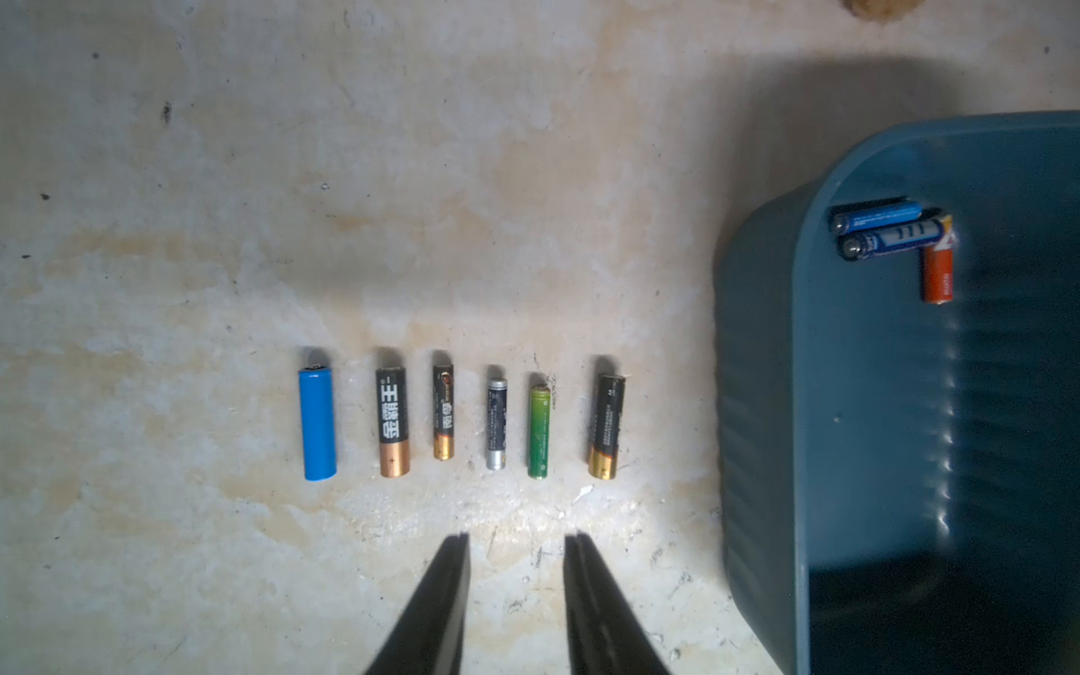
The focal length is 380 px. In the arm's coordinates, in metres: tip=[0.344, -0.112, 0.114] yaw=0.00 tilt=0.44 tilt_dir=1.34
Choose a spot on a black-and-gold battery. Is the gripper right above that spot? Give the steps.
Black-and-gold battery: pixel (444, 371)
Going straight down, the gripper lands at: (507, 438)
Offset right in the image ≈ -0.030 m
Offset up in the image ≈ 0.032 m
Image right, in the arm's axes = (cos(yaw), sin(yaw)) = (cos(0.00), sin(0.00)) = (1.000, 0.000)
Image up, in the arm's axes = (-sin(yaw), cos(yaw)) = (0.000, 1.000)
Move = offset right * image right + offset up * image up = -0.030 * (1.000, 0.000) + 0.032 * (0.000, 1.000) = (-0.030, 0.032) m
New position = tip + move = (0.344, -0.112) + (-0.030, 0.032) = (0.314, -0.080) m
Length of the move = sqrt((-0.030)^2 + 0.032^2) = 0.044 m
Lined up (within 0.02 m)? 0.044 >= 0.02, so no
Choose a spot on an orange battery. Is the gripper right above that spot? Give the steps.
Orange battery: pixel (935, 254)
Going straight down, the gripper lands at: (507, 438)
Offset right in the image ≈ 0.225 m
Offset up in the image ≈ 0.086 m
Image right, in the arm's axes = (cos(yaw), sin(yaw)) = (cos(0.00), sin(0.00)) = (1.000, 0.000)
Image up, in the arm's axes = (-sin(yaw), cos(yaw)) = (0.000, 1.000)
Move = offset right * image right + offset up * image up = 0.225 * (1.000, 0.000) + 0.086 * (0.000, 1.000) = (0.225, 0.086) m
New position = tip + move = (0.344, -0.112) + (0.225, 0.086) = (0.569, -0.026) m
Length of the move = sqrt(0.225^2 + 0.086^2) = 0.241 m
Lined up (within 0.02 m)? 0.241 >= 0.02, so no
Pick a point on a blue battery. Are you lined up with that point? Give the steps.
Blue battery: pixel (316, 383)
Going straight down, the gripper lands at: (507, 438)
Offset right in the image ≈ -0.086 m
Offset up in the image ≈ 0.028 m
Image right, in the arm's axes = (cos(yaw), sin(yaw)) = (cos(0.00), sin(0.00)) = (1.000, 0.000)
Image up, in the arm's axes = (-sin(yaw), cos(yaw)) = (0.000, 1.000)
Move = offset right * image right + offset up * image up = -0.086 * (1.000, 0.000) + 0.028 * (0.000, 1.000) = (-0.086, 0.028) m
New position = tip + move = (0.344, -0.112) + (-0.086, 0.028) = (0.258, -0.084) m
Length of the move = sqrt((-0.086)^2 + 0.028^2) = 0.090 m
Lined up (within 0.02 m)? 0.090 >= 0.02, so no
